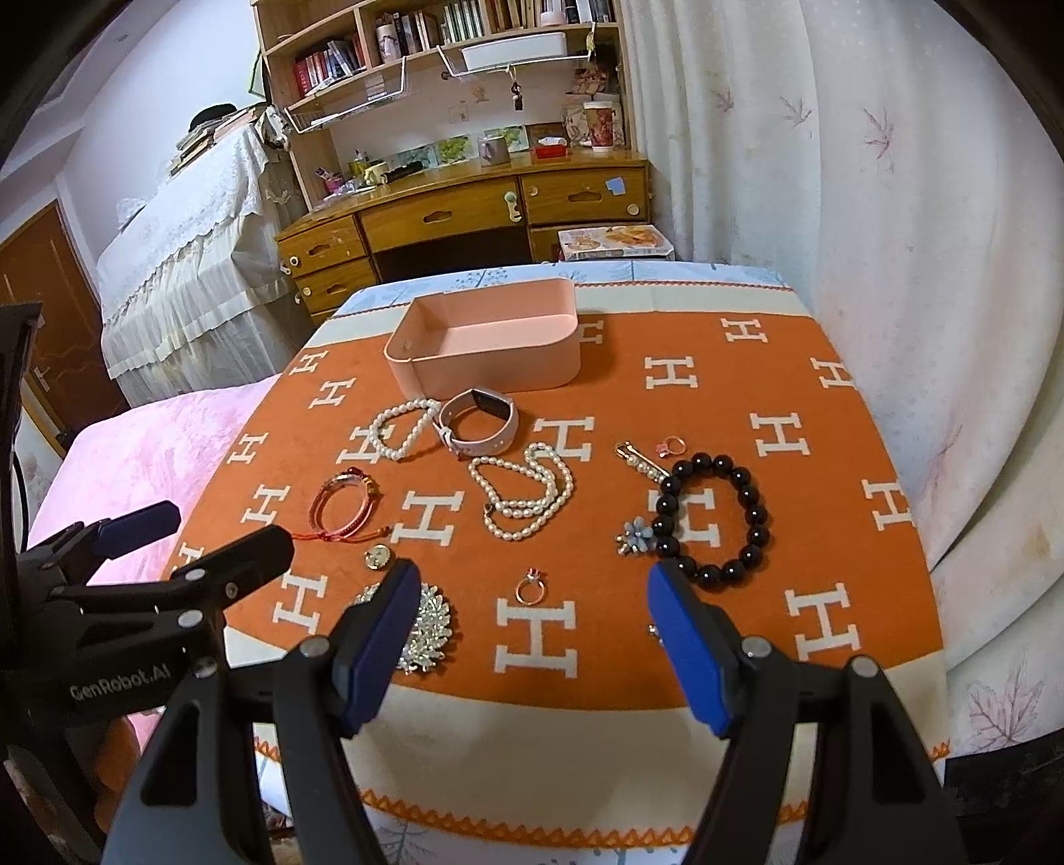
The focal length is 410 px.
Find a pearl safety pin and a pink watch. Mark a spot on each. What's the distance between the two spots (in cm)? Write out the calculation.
Pearl safety pin: at (626, 448), depth ≈ 29.2 cm
Pink watch: at (493, 404), depth ≈ 32.5 cm
Offset across the image ≈ 10.6 cm
Depth offset = 32.5 − 29.2 = 3.3 cm
Straight-line distance = √(offset across the image² + depth offset²) = √(10.6² + 3.3²) = 11.1 cm
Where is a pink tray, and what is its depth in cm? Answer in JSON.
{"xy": [530, 325], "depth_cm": 42.2}
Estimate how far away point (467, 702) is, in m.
0.193
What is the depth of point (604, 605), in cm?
22.0
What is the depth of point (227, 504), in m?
0.324
